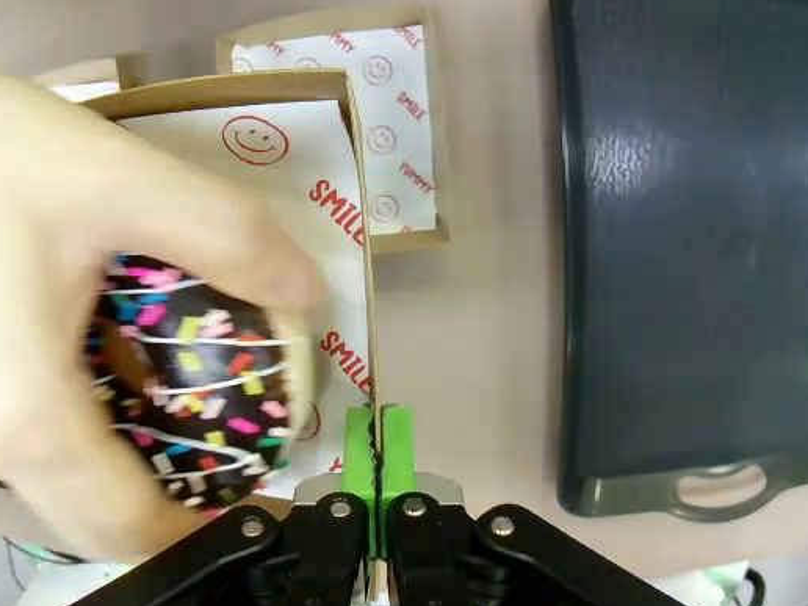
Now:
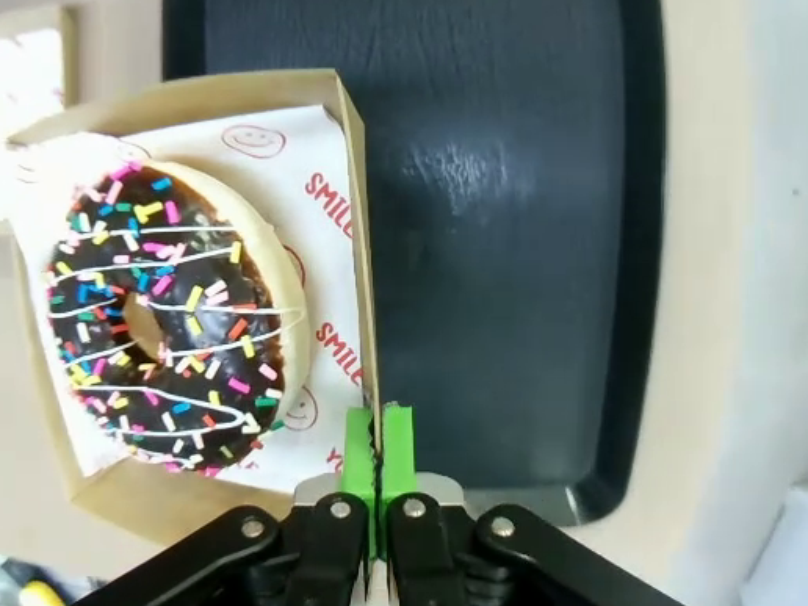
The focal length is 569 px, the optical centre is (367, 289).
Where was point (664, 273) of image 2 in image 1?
out of view
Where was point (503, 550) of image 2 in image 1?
on the gripper
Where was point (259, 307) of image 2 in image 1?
moved
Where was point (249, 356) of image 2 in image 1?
moved
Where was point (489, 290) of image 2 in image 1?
[795, 287]
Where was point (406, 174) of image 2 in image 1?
[747, 192]
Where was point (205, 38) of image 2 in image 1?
[578, 57]
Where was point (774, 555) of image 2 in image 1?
out of view
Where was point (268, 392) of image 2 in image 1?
moved
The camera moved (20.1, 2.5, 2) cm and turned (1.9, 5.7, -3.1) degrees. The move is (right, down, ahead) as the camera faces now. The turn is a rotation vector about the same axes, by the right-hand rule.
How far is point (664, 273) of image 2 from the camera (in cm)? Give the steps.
Match in image 1: out of view, so can't triangulate
Depth by eye ≈ 33.3 cm
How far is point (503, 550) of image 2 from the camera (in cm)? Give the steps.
Match in image 1: it moves with the camera, so can't triangulate
Depth by eye ≈ 9.0 cm
